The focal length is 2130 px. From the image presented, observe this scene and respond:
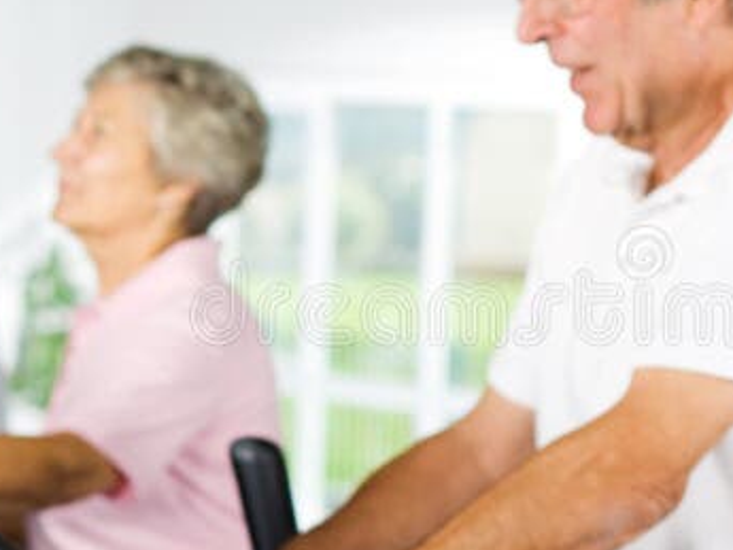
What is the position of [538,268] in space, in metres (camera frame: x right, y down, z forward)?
(0.21, -0.01, 2.57)

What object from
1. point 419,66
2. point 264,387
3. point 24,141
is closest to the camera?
point 264,387

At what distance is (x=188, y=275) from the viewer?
2.99m

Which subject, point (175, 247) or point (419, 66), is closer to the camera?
point (175, 247)

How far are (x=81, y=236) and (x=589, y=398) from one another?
1.03 meters

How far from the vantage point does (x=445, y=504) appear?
8.49ft

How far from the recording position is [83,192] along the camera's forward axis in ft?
10.2

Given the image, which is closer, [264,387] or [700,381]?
[700,381]

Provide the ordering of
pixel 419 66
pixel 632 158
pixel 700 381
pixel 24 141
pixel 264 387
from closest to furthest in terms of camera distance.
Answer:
pixel 700 381, pixel 632 158, pixel 264 387, pixel 419 66, pixel 24 141

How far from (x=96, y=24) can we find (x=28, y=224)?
3.57ft

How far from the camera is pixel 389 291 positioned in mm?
8748

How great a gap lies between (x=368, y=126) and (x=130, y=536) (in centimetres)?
697

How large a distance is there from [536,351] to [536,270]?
103mm

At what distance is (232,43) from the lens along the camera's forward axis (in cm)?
1032

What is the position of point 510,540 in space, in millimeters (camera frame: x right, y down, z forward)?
(138, 254, 2031)

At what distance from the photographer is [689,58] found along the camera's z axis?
7.52 feet

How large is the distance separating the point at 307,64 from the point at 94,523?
7148mm

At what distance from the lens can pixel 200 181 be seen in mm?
3096

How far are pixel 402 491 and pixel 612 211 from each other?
0.43 m

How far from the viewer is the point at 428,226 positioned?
9.66 meters

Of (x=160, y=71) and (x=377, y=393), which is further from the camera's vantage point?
(x=377, y=393)

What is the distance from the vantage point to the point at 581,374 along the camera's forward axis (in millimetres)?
2356

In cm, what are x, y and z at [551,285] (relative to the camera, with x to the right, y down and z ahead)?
(22, 1, 250)
